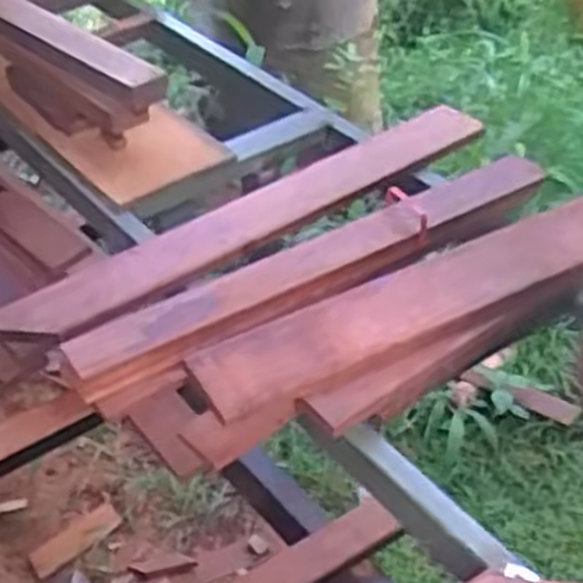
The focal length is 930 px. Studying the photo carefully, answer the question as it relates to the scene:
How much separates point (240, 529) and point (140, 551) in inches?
8.98

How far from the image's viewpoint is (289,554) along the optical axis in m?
1.258

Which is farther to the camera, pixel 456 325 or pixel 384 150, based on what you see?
pixel 384 150

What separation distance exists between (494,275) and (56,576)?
1368mm

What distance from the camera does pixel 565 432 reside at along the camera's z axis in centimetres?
220.4

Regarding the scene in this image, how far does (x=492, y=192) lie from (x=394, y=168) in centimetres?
15.4

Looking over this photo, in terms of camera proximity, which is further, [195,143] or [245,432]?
[195,143]

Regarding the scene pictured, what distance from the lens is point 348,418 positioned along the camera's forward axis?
2.884 ft

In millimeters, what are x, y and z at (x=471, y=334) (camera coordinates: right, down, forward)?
(181, 46, 955)

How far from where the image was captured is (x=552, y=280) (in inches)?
39.88

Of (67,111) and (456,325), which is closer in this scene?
(456,325)

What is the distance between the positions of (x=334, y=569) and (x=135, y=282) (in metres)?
0.497

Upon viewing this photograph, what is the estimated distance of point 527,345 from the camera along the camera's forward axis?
2.333 meters

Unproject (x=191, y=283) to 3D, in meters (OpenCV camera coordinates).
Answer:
(-0.114, -0.007, 1.055)

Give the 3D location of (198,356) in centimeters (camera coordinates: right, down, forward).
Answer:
(-9.0, 6.4, 89.3)

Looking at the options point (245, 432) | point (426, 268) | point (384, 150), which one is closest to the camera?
point (245, 432)

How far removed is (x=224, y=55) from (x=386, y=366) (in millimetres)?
767

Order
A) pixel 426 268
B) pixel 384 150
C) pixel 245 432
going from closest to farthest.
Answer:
pixel 245 432 < pixel 426 268 < pixel 384 150

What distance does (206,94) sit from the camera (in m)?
2.423

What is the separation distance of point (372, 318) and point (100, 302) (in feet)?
1.031

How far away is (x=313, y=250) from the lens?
3.494 ft

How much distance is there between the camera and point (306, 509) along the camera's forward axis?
1.405 meters

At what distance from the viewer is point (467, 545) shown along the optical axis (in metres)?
0.808
